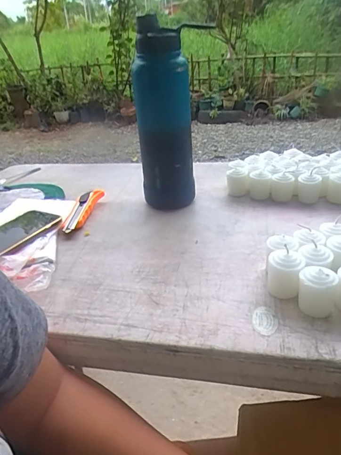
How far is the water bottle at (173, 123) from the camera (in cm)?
58.0
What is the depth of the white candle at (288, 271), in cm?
40.5
